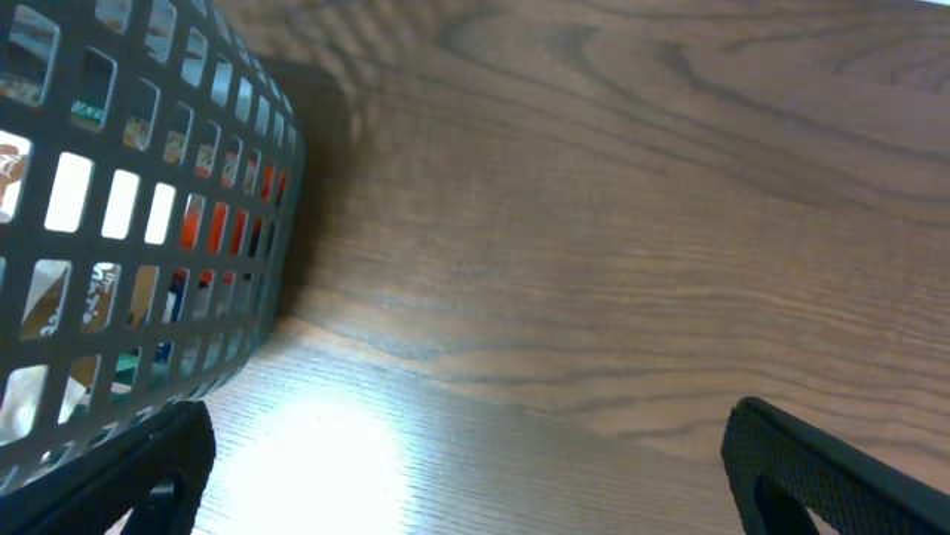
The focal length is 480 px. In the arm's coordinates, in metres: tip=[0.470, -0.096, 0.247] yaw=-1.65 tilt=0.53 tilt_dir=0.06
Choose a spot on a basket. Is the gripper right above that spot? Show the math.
Basket: pixel (153, 143)
Where the gripper would land: (501, 347)
Error right in the picture ≈ -0.135 m
Error up in the picture ≈ 0.093 m
Picture right, in the arm's axes = (cos(yaw), sin(yaw)) = (cos(-1.65), sin(-1.65)) = (-0.079, -0.997)
Picture up, in the arm's axes = (-sin(yaw), cos(yaw)) = (0.997, -0.079)
Move = error right · picture right + error up · picture up = -0.135 · (-0.079, -0.997) + 0.093 · (0.997, -0.079) = (0.103, 0.127) m
New position = tip + move = (0.470, -0.096) + (0.103, 0.127) = (0.573, 0.031) m
Distance to move = √(0.103² + 0.127²) = 0.164 m
Lined up (within 0.02 m)? 0.164 ≥ 0.02, so no
